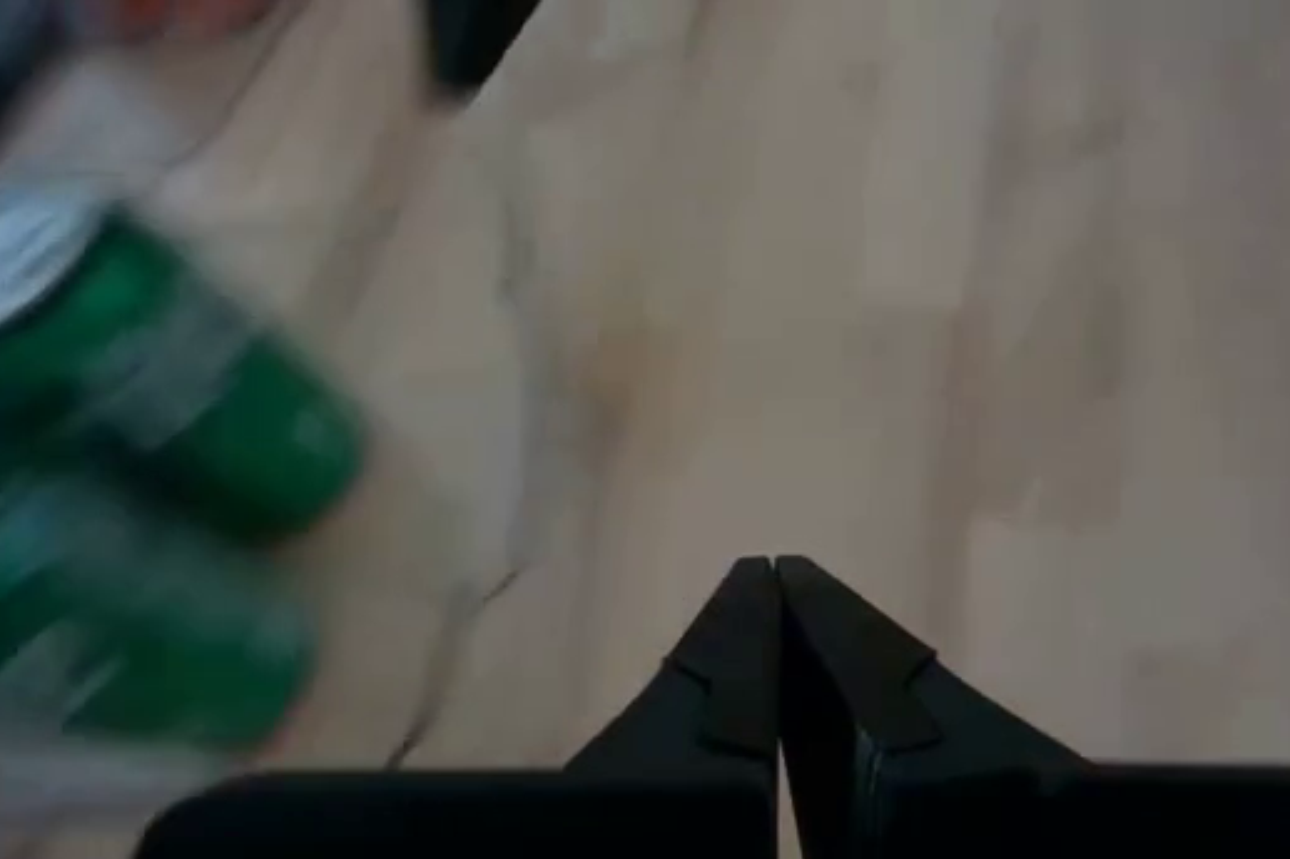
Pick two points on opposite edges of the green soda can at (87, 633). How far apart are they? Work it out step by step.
Actual span ≈ 6.3 cm
Edge pixels: (76, 731), (104, 484)
Span in pixels = √((104 − 76)² + (731 − 484)²) = 249 px
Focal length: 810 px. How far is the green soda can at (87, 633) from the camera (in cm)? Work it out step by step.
Depth = focal length × actual span ÷ span in pixels = 810 × 6.3 ÷ 249 = 20.5 cm
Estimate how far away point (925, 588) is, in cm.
24.5
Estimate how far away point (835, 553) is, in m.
0.255
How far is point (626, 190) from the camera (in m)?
0.337
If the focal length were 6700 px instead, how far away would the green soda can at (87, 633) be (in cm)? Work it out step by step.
Depth = focal length × actual span ÷ span in pixels = 6700 × 6.3 ÷ 249 = 169.5 cm
